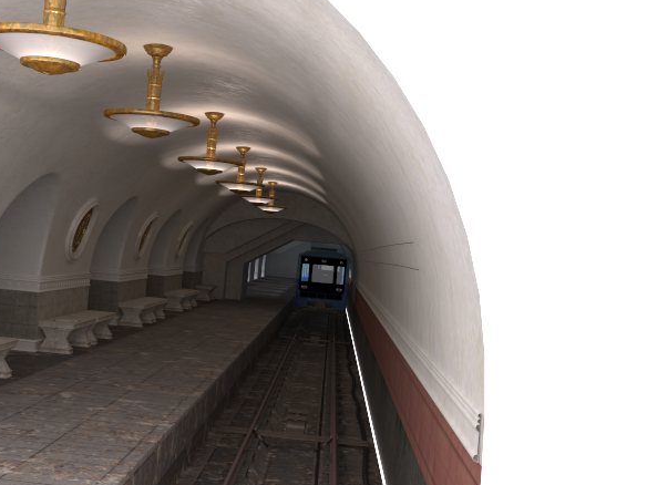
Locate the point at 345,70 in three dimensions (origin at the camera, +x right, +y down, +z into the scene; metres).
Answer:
(0.14, -1.17, 6.71)

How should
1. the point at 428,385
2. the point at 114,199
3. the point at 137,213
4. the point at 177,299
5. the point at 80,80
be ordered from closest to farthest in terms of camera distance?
1. the point at 428,385
2. the point at 80,80
3. the point at 114,199
4. the point at 137,213
5. the point at 177,299

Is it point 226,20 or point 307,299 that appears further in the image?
point 307,299

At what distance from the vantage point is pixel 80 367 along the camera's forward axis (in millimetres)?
14403

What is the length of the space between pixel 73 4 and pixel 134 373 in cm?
717

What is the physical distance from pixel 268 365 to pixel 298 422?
8.79 meters

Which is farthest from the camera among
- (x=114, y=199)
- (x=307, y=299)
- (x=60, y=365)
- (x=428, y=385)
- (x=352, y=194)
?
(x=307, y=299)

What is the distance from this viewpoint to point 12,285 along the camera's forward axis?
51.4 feet

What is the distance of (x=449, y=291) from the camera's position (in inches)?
262

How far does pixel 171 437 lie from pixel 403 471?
258 cm

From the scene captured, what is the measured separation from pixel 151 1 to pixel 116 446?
4.14 m

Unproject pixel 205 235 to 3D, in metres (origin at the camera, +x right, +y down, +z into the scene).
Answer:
(-4.12, -0.25, 34.13)

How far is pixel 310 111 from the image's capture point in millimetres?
10748

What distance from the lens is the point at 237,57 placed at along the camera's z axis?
9.78 m

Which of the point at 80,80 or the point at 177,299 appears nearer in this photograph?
the point at 80,80

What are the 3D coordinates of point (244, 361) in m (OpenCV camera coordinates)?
(-1.58, 2.37, 19.47)

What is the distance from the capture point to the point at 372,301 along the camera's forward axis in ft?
63.3

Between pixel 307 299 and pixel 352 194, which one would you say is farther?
pixel 307 299

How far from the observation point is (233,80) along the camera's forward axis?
11.5 metres

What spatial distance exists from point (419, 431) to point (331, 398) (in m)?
11.6

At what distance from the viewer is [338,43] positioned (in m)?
6.10

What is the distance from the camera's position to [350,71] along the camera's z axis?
6.55 m

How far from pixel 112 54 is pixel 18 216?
31.6ft
